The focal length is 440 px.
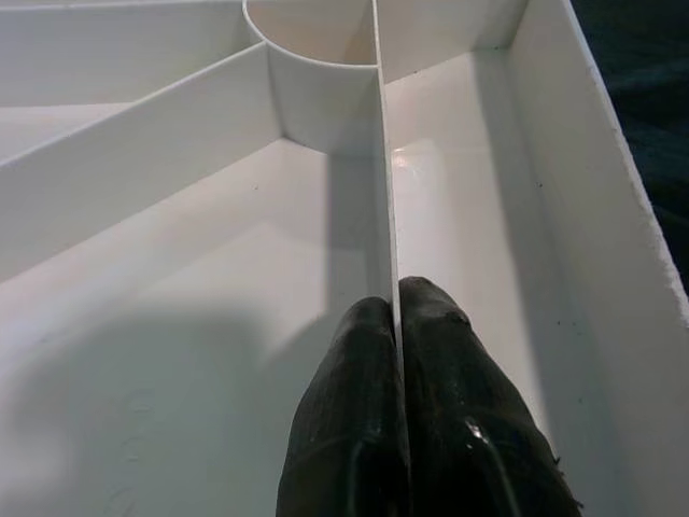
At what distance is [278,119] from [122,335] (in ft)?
0.290

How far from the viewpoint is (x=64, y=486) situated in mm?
112

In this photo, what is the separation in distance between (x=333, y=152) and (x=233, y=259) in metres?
0.052

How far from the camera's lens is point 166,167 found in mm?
147

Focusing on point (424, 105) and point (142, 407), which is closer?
point (142, 407)

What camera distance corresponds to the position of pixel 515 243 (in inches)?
5.48

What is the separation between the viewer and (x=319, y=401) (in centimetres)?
6.6

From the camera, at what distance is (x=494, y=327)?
126 mm

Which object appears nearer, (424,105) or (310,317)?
(310,317)

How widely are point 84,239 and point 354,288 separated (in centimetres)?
9.3

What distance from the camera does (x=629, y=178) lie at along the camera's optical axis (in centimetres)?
10.0

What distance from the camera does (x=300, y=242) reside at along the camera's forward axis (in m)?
0.142

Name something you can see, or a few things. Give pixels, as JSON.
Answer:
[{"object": "thin rib", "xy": [382, 162]}]

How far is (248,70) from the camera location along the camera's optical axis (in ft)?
0.457

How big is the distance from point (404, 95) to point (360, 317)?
12.1 cm

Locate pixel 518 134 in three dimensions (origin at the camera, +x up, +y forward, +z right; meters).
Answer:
(0.046, 0.163, 0.065)

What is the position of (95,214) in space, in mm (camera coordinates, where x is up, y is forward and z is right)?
(14, 144, -81)

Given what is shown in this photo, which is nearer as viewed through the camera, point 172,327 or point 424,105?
point 172,327
